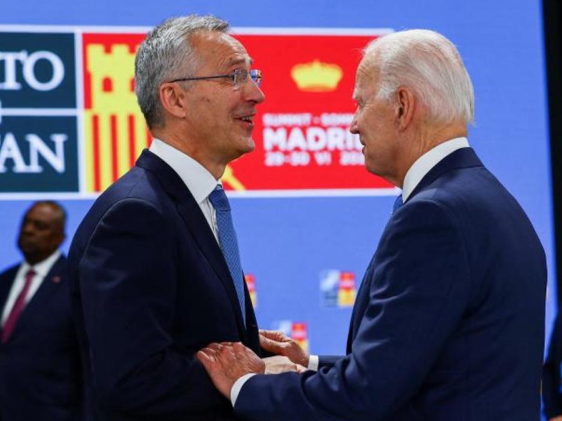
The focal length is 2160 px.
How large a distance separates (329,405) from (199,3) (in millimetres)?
5934

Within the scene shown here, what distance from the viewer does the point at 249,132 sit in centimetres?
514

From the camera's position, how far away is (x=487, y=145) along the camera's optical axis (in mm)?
10182

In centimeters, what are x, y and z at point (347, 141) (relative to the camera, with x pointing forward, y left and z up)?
(983, -30, 31)

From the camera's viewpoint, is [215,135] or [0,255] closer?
[215,135]

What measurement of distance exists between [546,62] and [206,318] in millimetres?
6290

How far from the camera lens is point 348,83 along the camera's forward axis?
9900mm

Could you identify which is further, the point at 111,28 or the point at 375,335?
the point at 111,28

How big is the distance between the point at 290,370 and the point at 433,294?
0.73 metres

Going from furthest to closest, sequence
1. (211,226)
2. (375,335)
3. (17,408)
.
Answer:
(17,408)
(211,226)
(375,335)

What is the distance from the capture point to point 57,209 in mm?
9374

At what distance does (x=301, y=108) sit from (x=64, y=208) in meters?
1.18

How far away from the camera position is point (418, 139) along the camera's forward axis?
4329 mm

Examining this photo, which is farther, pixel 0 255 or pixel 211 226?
pixel 0 255

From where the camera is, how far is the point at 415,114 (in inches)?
169

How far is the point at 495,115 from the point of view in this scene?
10.2 m

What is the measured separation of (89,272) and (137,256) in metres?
0.11

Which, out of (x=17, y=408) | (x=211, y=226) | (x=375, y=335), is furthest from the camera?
(x=17, y=408)

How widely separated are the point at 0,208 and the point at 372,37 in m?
1.91

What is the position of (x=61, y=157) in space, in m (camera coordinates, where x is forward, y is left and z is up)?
(9.35, 0.95, 0.23)

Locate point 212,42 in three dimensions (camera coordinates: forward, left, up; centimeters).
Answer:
(497, 16, 39)

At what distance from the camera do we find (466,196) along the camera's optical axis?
13.3ft

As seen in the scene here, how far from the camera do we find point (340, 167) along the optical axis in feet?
32.3
